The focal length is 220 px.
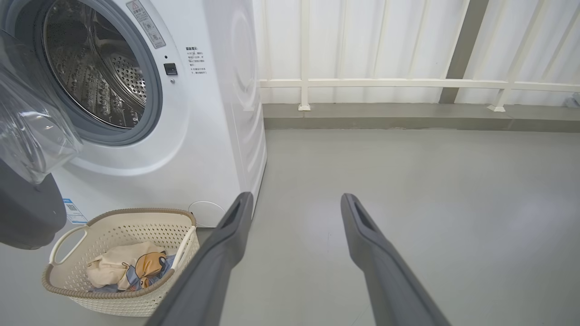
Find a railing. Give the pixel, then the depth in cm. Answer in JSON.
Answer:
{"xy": [385, 83], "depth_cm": 116.5}

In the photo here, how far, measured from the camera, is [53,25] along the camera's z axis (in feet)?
1.46

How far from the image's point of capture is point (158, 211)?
560 millimetres

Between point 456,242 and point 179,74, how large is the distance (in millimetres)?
768

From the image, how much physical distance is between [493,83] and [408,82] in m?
0.41

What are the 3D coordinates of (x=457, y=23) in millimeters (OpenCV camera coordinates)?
(792, -647, 1020)

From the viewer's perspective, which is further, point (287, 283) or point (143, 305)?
point (287, 283)

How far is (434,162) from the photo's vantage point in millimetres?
917

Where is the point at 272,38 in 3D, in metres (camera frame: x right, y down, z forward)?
(-0.080, -0.622, 1.134)

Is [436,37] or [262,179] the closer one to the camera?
[262,179]

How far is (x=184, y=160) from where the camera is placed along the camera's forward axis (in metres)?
0.51

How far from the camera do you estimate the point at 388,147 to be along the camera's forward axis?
1.05m

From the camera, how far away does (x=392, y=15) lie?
1.03 metres

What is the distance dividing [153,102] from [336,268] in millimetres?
547

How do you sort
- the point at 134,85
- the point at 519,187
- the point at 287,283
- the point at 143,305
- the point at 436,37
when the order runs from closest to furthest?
1. the point at 143,305
2. the point at 287,283
3. the point at 134,85
4. the point at 519,187
5. the point at 436,37

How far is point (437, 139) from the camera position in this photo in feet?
3.59

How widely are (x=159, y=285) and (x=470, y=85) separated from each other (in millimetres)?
1516

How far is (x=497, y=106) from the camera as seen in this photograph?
1.11 m
